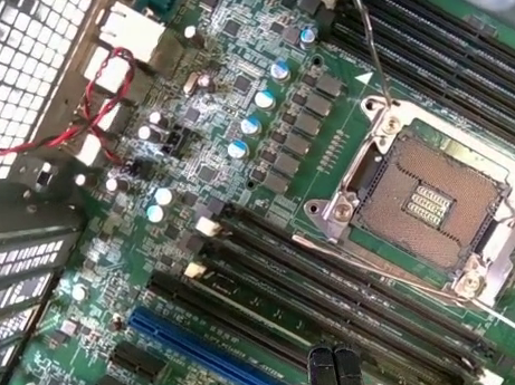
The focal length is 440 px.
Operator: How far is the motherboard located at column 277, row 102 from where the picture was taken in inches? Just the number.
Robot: 8.2
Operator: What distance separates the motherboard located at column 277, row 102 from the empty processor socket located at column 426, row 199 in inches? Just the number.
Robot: 3.3
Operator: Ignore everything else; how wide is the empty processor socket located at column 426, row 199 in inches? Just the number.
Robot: 2.3
